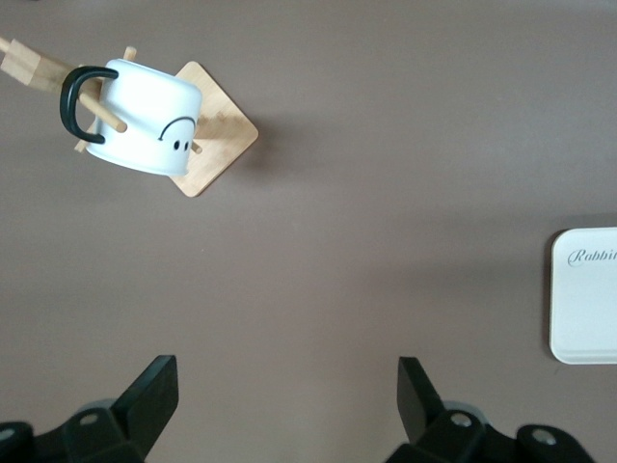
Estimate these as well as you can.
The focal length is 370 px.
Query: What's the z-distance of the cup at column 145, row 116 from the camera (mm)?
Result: Approx. 323 mm
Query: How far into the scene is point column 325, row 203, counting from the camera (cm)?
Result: Approx. 61 cm
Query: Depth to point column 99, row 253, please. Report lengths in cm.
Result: Approx. 65 cm
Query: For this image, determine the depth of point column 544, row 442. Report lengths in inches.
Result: Approx. 4 in
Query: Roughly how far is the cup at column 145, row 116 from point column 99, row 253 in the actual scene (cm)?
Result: Approx. 42 cm
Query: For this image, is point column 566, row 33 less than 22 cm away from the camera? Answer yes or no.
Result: No
